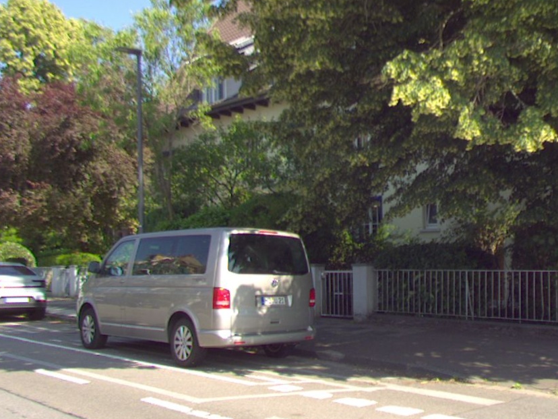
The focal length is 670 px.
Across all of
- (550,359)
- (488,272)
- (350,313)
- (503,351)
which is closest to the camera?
(550,359)

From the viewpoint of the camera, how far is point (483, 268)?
12941 mm

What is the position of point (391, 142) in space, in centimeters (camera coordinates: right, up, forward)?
(215, 125, 1270)

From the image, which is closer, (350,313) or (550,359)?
(550,359)

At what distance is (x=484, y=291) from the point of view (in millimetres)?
13023

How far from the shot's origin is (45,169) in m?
26.5

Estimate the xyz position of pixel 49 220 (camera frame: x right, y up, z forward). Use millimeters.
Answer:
(-8141, -449, 26122)

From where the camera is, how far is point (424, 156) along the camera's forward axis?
1053cm

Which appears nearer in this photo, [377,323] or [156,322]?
[156,322]

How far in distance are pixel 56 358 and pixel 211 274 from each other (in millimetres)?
3662

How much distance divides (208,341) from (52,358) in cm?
342

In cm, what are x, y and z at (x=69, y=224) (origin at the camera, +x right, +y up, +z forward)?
(-760, -58, 2665)

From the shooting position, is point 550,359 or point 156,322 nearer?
point 550,359

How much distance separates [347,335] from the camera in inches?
494

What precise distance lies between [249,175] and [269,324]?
12.1 metres

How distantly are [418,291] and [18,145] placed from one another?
18081mm

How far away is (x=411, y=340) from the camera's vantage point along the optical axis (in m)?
11.2

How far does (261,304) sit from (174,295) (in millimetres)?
1279

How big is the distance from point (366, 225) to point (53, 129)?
1592cm

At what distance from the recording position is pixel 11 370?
10.2 meters

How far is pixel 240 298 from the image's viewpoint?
9.30 m

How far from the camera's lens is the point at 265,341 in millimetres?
9376

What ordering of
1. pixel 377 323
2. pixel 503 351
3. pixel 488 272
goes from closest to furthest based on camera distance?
pixel 503 351 < pixel 488 272 < pixel 377 323
